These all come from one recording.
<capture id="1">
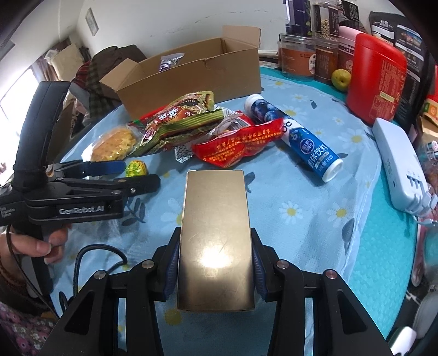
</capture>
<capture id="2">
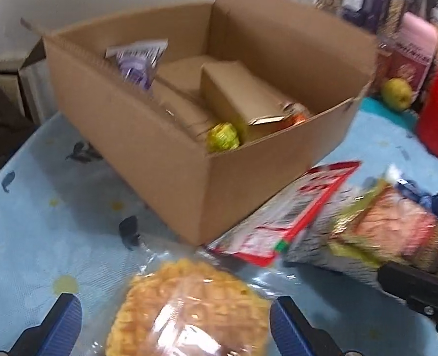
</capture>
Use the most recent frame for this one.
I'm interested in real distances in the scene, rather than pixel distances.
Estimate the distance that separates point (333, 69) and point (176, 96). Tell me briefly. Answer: That's roughly 6.9 inches.
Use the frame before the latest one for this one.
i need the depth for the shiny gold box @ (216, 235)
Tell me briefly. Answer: Roughly 3.9 inches.
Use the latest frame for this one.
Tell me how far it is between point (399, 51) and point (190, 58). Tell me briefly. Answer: I'd say 13.7 inches.
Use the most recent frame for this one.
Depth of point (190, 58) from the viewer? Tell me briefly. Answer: Somewhere near 15.8 inches.
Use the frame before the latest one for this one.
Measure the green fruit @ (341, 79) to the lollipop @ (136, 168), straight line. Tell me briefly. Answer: Close to 16.1 inches.
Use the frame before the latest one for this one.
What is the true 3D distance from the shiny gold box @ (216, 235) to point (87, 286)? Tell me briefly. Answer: Close to 3.1 inches.
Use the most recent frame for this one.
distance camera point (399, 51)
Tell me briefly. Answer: Its depth is about 16.0 inches.
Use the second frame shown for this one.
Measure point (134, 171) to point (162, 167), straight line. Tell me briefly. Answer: approx 1.7 inches
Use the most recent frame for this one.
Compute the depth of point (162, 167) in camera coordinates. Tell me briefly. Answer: It's 6.8 inches away.
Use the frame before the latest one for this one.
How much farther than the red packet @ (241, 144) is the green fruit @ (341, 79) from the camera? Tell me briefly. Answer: Roughly 2.8 inches.
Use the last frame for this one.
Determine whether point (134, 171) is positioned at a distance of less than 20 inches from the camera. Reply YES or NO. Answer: YES
